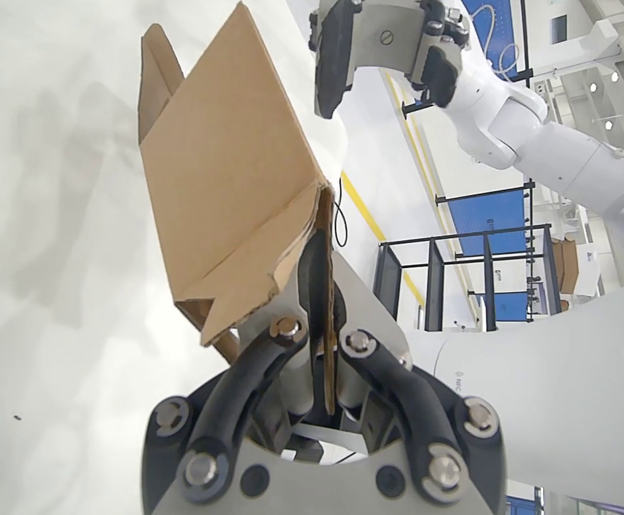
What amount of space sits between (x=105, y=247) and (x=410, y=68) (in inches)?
10.28

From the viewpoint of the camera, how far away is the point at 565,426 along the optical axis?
1.071ft

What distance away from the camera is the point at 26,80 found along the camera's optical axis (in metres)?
0.208

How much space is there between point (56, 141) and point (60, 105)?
0.028 meters

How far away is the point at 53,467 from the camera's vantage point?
20.2 centimetres

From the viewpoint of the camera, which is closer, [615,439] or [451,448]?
[451,448]

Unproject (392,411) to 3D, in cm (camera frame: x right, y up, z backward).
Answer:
(1.9, -3.7, -7.4)

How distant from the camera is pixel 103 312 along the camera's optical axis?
0.242m

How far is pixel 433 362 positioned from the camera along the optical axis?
491 millimetres

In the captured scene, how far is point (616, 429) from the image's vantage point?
28.0cm

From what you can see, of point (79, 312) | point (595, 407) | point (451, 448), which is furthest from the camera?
point (595, 407)

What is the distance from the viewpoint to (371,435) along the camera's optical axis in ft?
0.286

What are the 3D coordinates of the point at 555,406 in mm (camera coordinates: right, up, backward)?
(283, -173, -344)

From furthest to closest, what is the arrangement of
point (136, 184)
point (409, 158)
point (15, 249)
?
point (409, 158) → point (136, 184) → point (15, 249)

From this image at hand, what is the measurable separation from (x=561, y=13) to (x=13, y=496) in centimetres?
622.8

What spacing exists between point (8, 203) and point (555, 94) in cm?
614.0

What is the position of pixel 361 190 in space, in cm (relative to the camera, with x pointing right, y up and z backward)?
(34.5, 46.7, -219.7)

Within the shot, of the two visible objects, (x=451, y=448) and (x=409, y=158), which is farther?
(x=409, y=158)

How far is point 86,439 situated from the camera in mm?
222

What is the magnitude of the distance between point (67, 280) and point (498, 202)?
169.57 inches

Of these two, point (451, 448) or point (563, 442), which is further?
point (563, 442)

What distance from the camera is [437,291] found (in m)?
2.020

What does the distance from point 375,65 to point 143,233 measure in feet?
0.748
